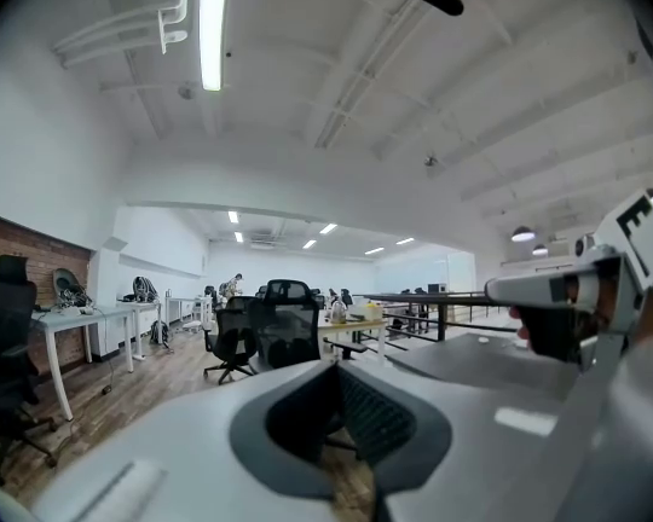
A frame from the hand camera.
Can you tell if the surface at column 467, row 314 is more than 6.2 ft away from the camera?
Yes.
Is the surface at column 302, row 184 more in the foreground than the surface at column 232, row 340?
No.
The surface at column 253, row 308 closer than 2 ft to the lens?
No.
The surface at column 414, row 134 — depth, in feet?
8.3
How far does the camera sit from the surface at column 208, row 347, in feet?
5.7
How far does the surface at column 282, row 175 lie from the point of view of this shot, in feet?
8.4
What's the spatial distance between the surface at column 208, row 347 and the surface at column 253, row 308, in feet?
4.3
